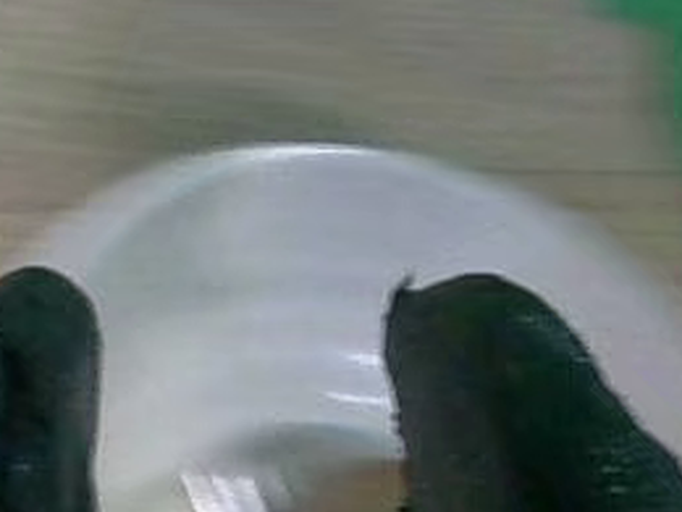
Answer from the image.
Judging from the image, how far is the bowl at pixel (198, 248) from the spot at pixel (3, 308)? Answer in cm. Round it. Answer: About 13 centimeters.
Estimate the real-world distance between the spot at pixel (169, 198) and the spot at pixel (583, 439). Answer in cm. Round it. Answer: Roughly 15 centimeters in a straight line.
Next, the distance between the spot at pixel (678, 240) and the spot at pixel (491, 355). Answer in cm. Round it. Answer: 27 centimeters or so.
For this image, determine the depth of the bowl at pixel (198, 248). Answer in cm. Round it. Answer: That's 22 centimeters.
What is the depth value of the spot at pixel (678, 240)? Answer in cm. Round it. Answer: 34 centimeters or so.
The spot at pixel (331, 200) and the spot at pixel (638, 77): distance? Answer in cm. Round it. Answer: roughly 19 centimeters
How far is the spot at pixel (3, 308) from me, looking through this camera? Answer in cm. Round it. Answer: 9 centimeters.
Depth reading at the spot at pixel (491, 355)? Answer in cm. Round it. Answer: The camera is 8 centimeters from the spot at pixel (491, 355).
